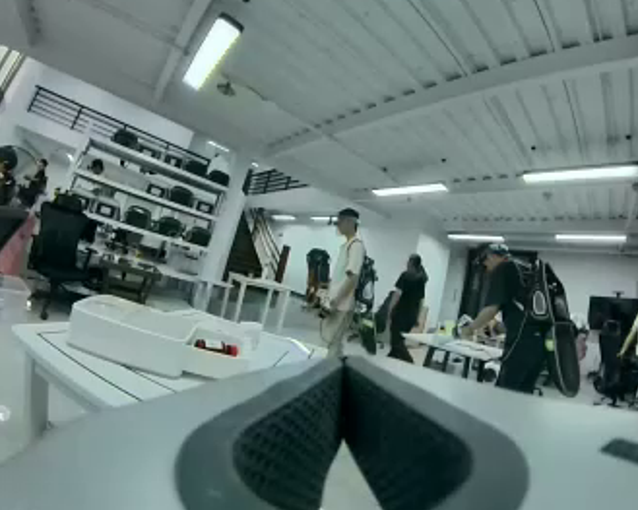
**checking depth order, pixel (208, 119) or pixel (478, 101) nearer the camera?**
pixel (478, 101)

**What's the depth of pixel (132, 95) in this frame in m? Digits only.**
3.22

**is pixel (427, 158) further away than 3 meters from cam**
yes

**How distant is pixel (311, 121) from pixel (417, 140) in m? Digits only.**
1.37

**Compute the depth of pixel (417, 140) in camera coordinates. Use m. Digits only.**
3.24

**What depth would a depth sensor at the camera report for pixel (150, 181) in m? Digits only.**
3.31

